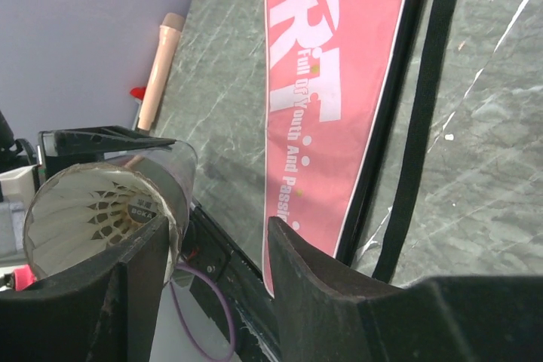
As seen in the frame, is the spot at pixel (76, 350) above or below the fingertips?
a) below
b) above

a

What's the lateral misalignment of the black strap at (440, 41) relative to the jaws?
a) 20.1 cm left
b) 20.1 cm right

b

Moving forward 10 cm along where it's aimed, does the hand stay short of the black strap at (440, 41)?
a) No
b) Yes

b

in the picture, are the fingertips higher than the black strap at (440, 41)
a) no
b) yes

a

